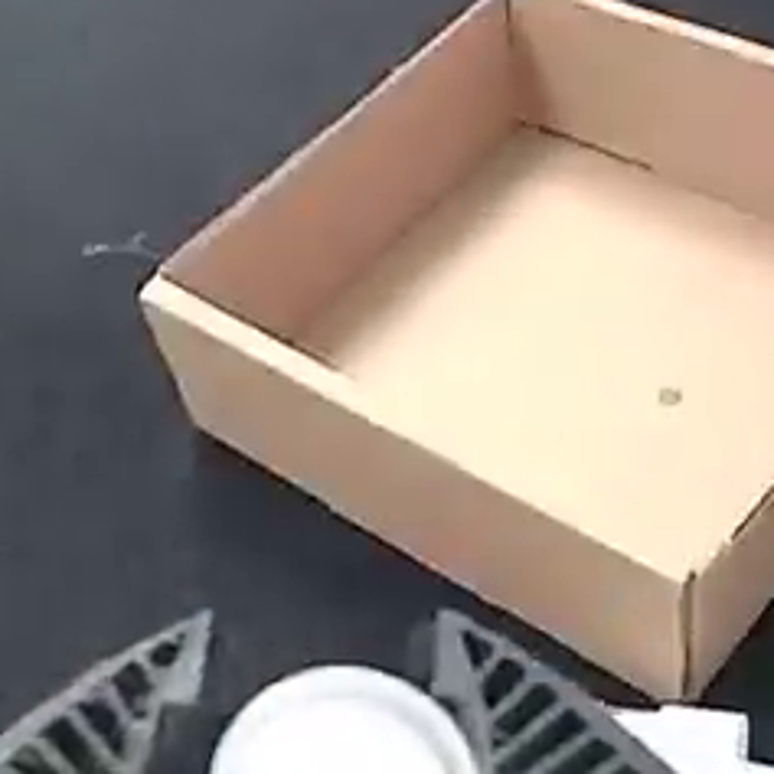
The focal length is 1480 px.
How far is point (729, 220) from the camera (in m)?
0.379
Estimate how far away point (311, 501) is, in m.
0.354
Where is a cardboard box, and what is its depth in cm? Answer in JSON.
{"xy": [599, 305], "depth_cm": 37.0}
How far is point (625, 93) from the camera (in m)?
0.383
